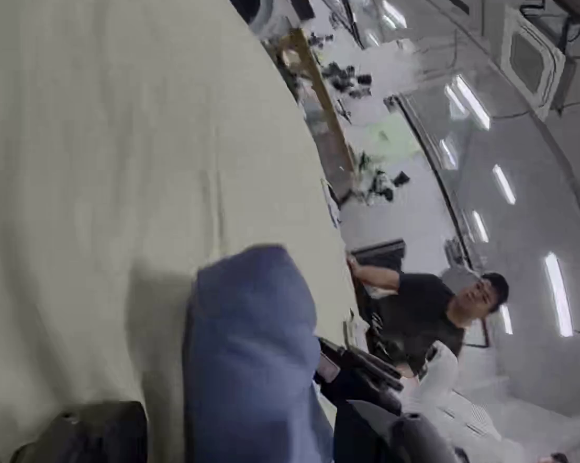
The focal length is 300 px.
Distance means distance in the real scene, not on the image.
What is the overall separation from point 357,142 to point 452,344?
4.601 metres

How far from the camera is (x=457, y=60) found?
5812 millimetres

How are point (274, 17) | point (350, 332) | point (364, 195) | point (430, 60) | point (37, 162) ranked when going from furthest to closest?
point (430, 60)
point (364, 195)
point (274, 17)
point (350, 332)
point (37, 162)

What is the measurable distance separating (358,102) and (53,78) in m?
7.478

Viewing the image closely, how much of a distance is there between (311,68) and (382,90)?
5.897 m

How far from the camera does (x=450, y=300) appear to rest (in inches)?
53.62

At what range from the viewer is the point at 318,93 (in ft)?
5.894

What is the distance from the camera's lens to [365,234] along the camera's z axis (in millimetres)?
5443

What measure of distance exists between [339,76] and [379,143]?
151.2cm

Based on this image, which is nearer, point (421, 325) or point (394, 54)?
point (421, 325)

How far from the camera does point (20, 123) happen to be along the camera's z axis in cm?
7.5

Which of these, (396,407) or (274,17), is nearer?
(396,407)

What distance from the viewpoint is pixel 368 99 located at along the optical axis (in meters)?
6.704

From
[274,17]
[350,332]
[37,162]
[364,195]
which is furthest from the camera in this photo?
[364,195]

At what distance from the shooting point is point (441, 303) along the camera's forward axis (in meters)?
1.354

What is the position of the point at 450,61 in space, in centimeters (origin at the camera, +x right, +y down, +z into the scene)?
(393.3, -408.3, 587.1)

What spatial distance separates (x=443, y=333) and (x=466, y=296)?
0.694ft

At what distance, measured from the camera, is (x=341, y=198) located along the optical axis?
15.343 ft

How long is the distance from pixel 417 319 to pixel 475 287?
0.320m

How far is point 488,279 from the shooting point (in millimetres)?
1197

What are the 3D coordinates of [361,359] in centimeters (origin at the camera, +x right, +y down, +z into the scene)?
(6.8, 11.4, 25.1)

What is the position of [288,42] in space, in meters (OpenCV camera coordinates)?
(0.034, -1.046, 1.458)
